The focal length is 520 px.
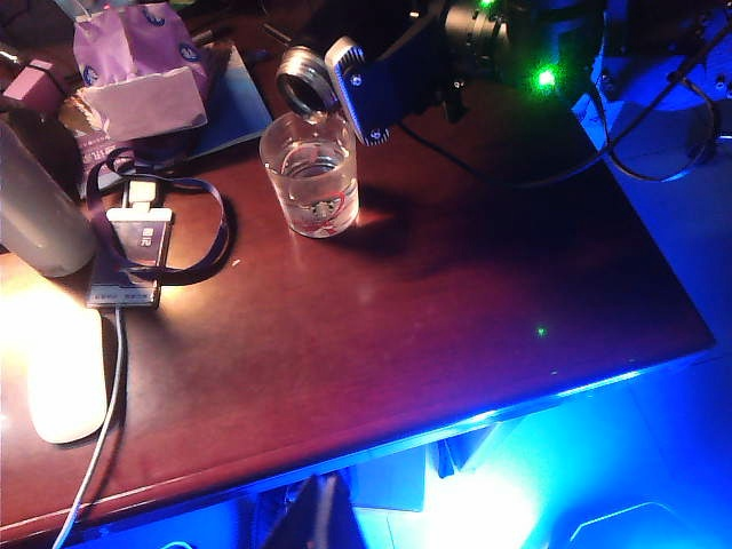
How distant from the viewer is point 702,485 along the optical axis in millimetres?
1211

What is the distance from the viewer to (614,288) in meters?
0.459

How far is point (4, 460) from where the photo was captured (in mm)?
407

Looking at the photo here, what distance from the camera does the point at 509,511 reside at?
119.5 cm

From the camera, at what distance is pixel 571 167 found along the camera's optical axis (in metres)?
0.523

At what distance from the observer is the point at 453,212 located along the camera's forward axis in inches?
19.79

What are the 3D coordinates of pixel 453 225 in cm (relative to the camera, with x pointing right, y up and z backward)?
(7.4, 4.8, -49.5)

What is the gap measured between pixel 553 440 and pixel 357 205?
1.004 m

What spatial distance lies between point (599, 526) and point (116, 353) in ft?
3.759

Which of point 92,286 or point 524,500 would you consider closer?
point 92,286

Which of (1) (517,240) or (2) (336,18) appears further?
(1) (517,240)

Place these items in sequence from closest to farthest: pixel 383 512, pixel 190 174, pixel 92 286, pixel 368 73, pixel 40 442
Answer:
pixel 368 73 < pixel 40 442 < pixel 92 286 < pixel 190 174 < pixel 383 512

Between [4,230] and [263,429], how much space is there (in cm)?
26.4

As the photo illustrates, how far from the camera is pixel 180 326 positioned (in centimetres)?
45.7

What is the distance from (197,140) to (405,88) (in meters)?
0.278

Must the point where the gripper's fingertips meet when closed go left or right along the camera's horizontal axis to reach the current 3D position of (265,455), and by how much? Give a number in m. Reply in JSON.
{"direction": "left", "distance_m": 0.076}

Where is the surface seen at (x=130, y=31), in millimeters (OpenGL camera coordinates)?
(-236, 236, -503)

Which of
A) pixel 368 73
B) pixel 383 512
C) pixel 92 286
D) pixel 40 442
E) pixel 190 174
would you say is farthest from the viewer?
pixel 383 512

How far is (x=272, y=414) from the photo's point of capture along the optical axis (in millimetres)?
418

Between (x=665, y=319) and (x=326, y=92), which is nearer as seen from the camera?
(x=326, y=92)

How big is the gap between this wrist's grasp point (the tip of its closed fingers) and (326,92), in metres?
0.319

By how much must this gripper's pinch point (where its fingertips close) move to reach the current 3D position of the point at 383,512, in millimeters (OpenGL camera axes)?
(28, -507, -1103)

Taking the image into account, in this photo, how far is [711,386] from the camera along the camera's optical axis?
4.323 feet

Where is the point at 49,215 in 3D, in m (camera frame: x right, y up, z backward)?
(-0.272, 0.050, -0.436)

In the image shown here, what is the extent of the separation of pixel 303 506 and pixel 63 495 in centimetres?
40.5

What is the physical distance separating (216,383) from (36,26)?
56.1 centimetres

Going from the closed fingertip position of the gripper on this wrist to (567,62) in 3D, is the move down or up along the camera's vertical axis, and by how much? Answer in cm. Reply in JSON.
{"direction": "up", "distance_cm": 17.1}
